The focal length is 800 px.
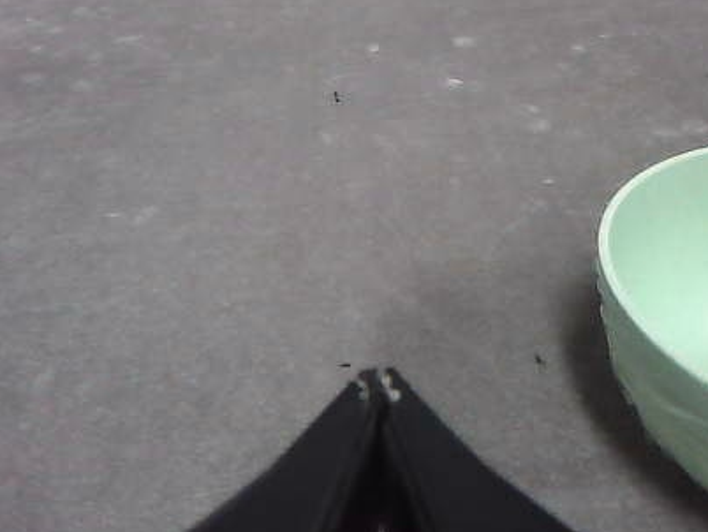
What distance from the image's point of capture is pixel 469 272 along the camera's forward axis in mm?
356

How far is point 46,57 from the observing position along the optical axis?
1.991 feet

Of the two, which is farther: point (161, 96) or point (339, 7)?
point (339, 7)

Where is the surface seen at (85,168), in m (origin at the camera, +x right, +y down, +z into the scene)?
(-0.152, -0.056, 0.458)

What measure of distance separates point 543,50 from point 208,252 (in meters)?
0.311

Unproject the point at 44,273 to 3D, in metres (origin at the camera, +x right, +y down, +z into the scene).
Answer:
(-0.142, 0.003, 0.375)

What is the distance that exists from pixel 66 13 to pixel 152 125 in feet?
0.887

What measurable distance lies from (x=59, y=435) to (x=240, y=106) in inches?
10.93

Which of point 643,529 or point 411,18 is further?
point 411,18

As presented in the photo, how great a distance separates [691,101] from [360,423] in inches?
17.38

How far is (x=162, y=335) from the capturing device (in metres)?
0.334

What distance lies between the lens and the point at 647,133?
0.452 m

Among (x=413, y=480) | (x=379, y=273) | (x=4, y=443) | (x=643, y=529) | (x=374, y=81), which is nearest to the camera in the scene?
(x=413, y=480)

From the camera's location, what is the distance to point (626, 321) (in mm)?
215

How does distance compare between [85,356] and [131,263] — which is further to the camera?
[131,263]

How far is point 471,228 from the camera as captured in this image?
0.383 meters

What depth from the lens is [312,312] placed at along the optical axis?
0.339 metres

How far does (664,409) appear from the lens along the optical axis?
0.707 ft

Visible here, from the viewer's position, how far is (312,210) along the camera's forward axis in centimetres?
40.5

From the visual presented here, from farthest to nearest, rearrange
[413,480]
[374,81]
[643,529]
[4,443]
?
[374,81] > [4,443] > [643,529] > [413,480]

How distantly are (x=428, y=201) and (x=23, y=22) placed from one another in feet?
1.492

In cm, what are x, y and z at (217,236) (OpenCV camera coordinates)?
(-6.6, -1.4, 39.1)

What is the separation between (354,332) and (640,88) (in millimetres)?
287
